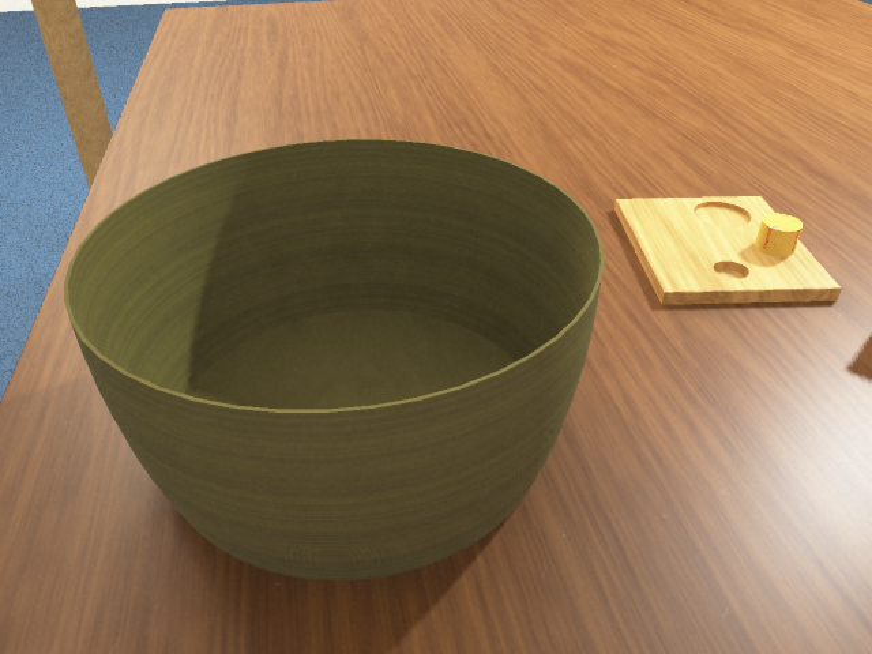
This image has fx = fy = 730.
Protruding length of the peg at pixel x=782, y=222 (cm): 2 cm
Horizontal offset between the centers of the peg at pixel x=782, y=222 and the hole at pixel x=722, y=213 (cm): 5 cm
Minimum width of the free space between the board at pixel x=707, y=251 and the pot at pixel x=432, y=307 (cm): 10 cm
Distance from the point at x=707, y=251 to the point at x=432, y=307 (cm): 18 cm
